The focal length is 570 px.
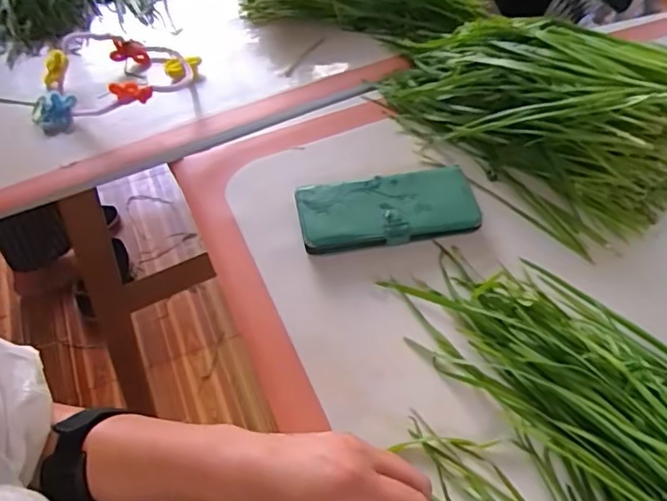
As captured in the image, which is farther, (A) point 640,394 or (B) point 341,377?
(B) point 341,377

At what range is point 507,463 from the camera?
391 millimetres

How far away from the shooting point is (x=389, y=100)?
64.2 centimetres

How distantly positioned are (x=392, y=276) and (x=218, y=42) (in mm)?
502

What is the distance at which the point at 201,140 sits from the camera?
609 millimetres

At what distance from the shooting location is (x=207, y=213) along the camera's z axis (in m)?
0.552

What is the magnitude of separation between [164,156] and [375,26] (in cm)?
33.7

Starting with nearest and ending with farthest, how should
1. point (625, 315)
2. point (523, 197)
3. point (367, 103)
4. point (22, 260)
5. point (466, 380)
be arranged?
point (466, 380) → point (625, 315) → point (523, 197) → point (367, 103) → point (22, 260)

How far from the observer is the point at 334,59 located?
2.344ft

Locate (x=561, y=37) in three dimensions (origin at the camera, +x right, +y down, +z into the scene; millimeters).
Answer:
(217, -203, 541)

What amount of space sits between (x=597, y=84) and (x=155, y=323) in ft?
3.523

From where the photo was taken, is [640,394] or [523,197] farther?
[523,197]

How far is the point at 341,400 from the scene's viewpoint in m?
0.424

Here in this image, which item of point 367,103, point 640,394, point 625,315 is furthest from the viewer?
point 367,103

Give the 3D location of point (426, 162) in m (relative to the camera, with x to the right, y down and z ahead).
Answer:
(0.094, -0.089, 0.578)

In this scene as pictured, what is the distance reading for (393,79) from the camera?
66.3cm

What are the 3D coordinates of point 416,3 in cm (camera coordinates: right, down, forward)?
(10.8, -32.0, 73.9)

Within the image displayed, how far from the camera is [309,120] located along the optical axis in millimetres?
630

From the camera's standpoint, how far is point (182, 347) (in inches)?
49.75

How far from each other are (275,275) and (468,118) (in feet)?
0.835

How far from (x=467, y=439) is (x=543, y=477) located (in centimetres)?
5.4

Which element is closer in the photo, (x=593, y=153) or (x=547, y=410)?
(x=547, y=410)

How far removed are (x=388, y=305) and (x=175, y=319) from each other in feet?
3.033
